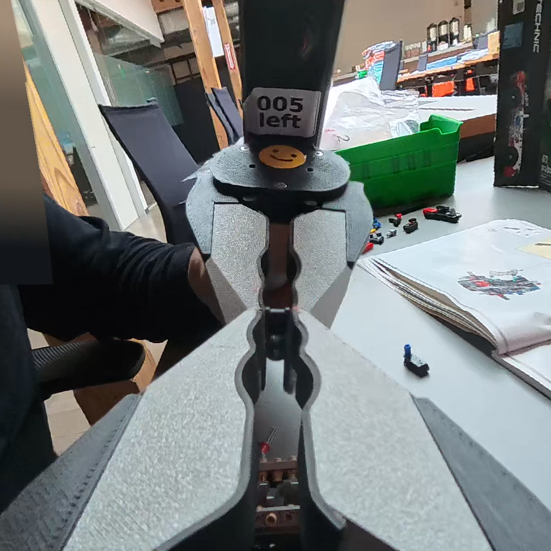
Is point (57, 310) further away from the camera than point (184, 181)? Answer in JSON.
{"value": false}

Where along the depth axis is the green bin at (400, 166), counting from the camera? Answer in m. Answer in JSON.
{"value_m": 0.71}

How much distance separates the camera from point (350, 119)? Answer in m. Answer in JSON.
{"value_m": 0.82}

